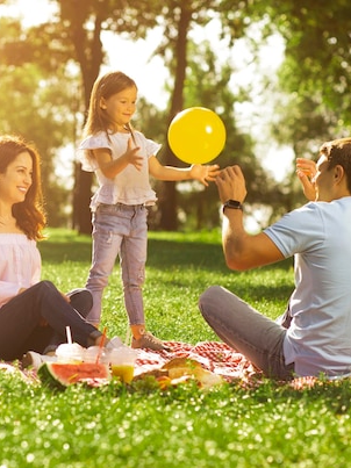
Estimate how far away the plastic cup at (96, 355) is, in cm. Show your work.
Edge pixels: (83, 356), (107, 356)
Real size: about 14.5 cm
Size in the image = 107 - 83 = 24 px
Focal length: about 910 px
Distance = focal length * real size / size in the image = 910 * 14.5 / 24 = 549.8 cm
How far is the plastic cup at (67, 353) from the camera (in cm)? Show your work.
Edge pixels: (54, 353), (84, 353)
Real size: about 17.6 cm
Size in the image = 84 - 54 = 30 px
Distance = focal length * real size / size in the image = 910 * 17.6 / 30 = 533.9 cm
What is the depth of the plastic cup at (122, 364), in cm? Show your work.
Edge pixels: (124, 345), (124, 383)
Real size: about 22.0 cm
Size in the image = 383 - 345 = 38 px
Distance = focal length * real size / size in the image = 910 * 22.0 / 38 = 526.8 cm
